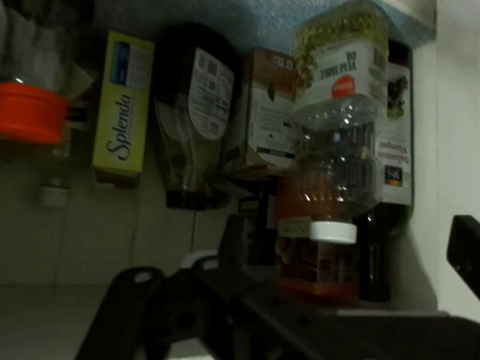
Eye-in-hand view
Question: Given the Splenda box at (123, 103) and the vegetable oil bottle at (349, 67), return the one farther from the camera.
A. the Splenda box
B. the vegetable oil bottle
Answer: A

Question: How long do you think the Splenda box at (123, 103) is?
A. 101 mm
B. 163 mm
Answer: B

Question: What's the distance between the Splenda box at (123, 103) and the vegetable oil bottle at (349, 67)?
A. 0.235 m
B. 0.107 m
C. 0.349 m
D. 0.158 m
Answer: A

